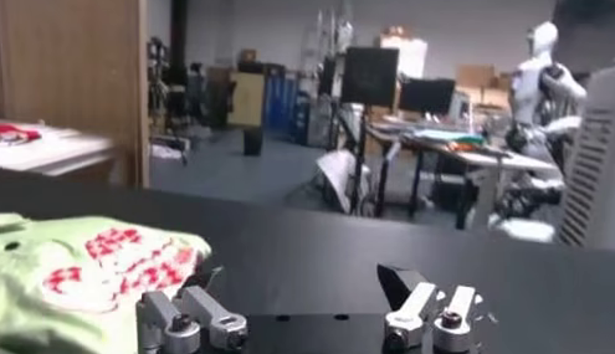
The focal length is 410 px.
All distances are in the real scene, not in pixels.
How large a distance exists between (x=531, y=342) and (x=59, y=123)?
168.7 centimetres

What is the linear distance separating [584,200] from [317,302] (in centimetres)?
117.8

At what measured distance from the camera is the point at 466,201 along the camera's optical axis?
7.976ft

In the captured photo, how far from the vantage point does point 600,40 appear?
7429 millimetres

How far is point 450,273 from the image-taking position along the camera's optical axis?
1.791 ft

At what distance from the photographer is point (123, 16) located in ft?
4.918

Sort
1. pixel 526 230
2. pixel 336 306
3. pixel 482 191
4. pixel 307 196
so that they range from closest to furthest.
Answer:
1. pixel 336 306
2. pixel 482 191
3. pixel 526 230
4. pixel 307 196

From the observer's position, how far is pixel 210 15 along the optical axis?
25.184ft

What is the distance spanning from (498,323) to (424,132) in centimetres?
181.3

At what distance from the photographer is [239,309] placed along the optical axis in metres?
0.406

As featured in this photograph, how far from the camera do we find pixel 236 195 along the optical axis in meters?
3.584

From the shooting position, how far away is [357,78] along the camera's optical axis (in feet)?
7.759

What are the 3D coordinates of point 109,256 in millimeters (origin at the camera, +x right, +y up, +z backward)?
(-201, -81, -402)

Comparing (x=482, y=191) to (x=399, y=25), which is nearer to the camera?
(x=482, y=191)

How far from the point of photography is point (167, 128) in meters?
5.826

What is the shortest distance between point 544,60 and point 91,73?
2581 mm

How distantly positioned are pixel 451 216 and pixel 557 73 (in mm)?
1550

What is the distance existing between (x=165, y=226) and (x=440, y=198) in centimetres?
380.1

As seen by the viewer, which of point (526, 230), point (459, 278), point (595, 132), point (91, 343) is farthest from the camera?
point (526, 230)

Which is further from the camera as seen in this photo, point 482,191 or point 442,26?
point 442,26

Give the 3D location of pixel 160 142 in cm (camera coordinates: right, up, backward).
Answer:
(-188.3, 44.4, -513.7)

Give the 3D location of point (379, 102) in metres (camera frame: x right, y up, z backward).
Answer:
(0.395, 0.412, -2.299)

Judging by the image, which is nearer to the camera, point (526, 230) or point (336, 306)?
point (336, 306)
